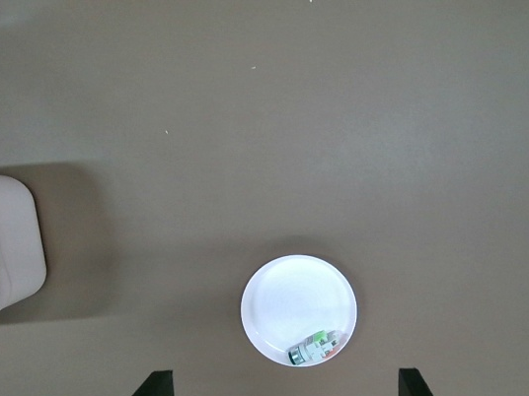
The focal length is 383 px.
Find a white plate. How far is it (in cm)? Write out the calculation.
Position in the image: (280, 295)
Endpoints: (241, 311), (357, 311)
Size in the image = 357 - 241 = 116 px
Real size ~ 18.6 cm
Distance = focal length * real size / size in the image = 383 * 18.6 / 116 = 61.4 cm
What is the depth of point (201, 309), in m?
0.63
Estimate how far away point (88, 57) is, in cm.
58.1
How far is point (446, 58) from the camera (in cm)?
56.3
